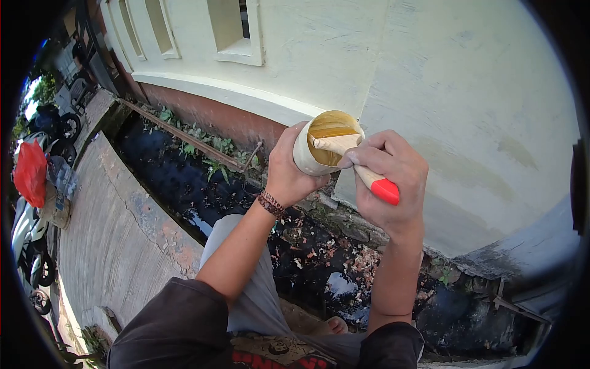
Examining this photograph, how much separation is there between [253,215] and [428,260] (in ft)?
3.27

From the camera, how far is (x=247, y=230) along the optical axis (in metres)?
0.28

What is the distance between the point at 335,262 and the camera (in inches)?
35.55

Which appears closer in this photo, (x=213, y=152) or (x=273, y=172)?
(x=273, y=172)

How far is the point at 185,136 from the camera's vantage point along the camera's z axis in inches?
33.32

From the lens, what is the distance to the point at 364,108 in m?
0.38

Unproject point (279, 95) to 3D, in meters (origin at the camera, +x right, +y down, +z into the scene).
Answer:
(-0.050, -0.266, 0.507)

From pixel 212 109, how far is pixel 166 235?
603mm

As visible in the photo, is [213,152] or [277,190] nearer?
[277,190]

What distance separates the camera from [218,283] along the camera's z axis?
0.25 metres

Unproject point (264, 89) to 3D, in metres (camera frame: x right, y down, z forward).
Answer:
(-0.100, -0.300, 0.525)

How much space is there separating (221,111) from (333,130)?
2.171 feet

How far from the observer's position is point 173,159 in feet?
4.00

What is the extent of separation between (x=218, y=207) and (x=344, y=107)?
90.0 cm

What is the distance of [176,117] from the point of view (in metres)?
1.09

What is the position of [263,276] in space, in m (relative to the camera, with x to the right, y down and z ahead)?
(-0.067, 0.180, 0.346)

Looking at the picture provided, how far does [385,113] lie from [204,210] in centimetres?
104.9

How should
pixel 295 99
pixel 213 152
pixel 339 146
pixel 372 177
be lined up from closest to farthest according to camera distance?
pixel 372 177 → pixel 339 146 → pixel 295 99 → pixel 213 152

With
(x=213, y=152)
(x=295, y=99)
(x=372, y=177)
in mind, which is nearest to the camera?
(x=372, y=177)

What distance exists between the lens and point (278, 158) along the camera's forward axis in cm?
27.1

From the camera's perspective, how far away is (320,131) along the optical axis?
0.812 ft

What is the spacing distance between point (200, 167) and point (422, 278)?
62.72 inches
